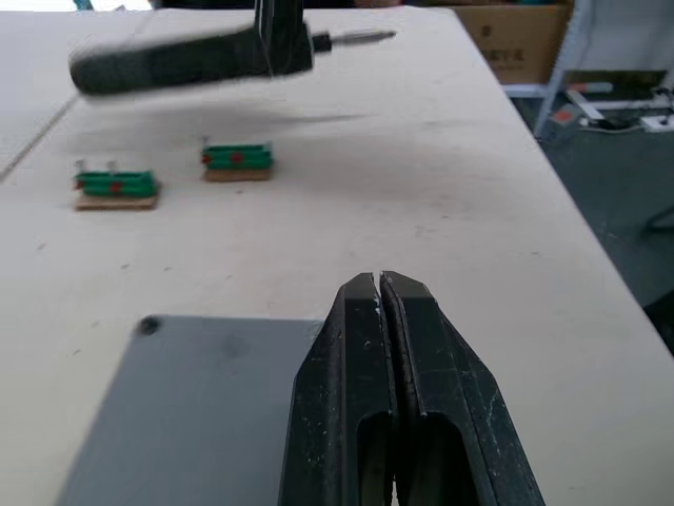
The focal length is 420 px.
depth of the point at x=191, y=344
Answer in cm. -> 12.7
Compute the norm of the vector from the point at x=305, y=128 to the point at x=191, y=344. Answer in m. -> 0.229
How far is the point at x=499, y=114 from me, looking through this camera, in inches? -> 13.8
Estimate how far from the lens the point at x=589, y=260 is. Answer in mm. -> 231
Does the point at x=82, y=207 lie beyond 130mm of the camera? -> yes
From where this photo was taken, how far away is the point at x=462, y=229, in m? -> 0.246
